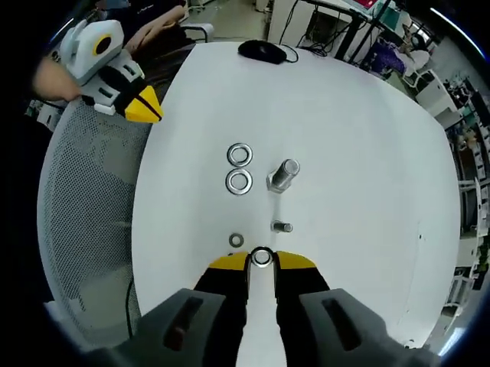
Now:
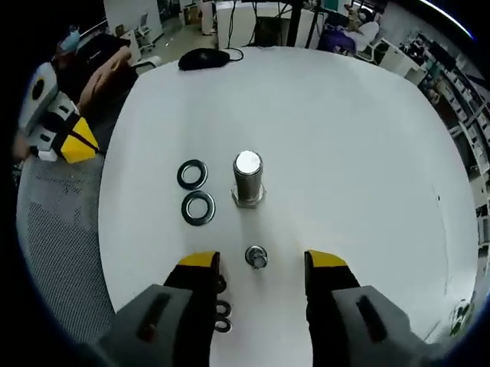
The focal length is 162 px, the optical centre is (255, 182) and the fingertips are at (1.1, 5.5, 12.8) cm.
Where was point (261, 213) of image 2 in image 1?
[282, 198]
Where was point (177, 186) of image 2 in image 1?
[225, 160]
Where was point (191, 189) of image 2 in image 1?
[236, 166]
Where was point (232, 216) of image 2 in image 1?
[263, 195]
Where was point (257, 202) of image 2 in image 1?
[283, 190]
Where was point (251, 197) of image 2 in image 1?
[281, 186]
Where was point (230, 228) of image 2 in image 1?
[259, 203]
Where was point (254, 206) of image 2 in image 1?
[280, 192]
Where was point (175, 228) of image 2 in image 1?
[217, 193]
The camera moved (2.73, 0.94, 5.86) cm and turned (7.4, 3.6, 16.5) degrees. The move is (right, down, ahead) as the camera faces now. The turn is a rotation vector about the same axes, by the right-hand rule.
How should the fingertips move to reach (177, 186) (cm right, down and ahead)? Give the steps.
Same point in image 1: (225, 160)
Lens distortion: too large to triangulate
Depth ≈ 16.3 cm
Right of the camera ≈ -8.7 cm
Down from the camera ≈ 0.5 cm
From the fingertips = (right, down, depth) - fingertips = (-8.7, 0.5, 16.3) - (1.1, 5.5, 12.8) = (-9.8, -5.0, 3.5) cm
Would closing now pinch that exact spot? no
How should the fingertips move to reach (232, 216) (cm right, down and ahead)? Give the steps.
Same point in image 1: (263, 195)
Lens distortion: small
Corrected for the turn = (263, 195) rotated by (-7.4, -3.6, -16.5) degrees = (259, 215)
Shift in x = 259 - 232 = 27 px
Pixels from centre = 259 - 255 = 4 px
Depth = (focal length * move right - pixels from centre * move ahead) / shift = (162 * 2.73 - 4 * 5.86) / 27 = (442.26 - 23.44) / 27 = 418.82 / 27 = 15.5 cm
Right of the camera ≈ -2.3 cm
Down from the camera ≈ 3.4 cm
From the fingertips = (right, down, depth) - fingertips = (-2.3, 3.4, 15.5) - (1.1, 5.5, 12.8) = (-3.4, -2.1, 2.7) cm
Would closing now pinch that exact spot? no
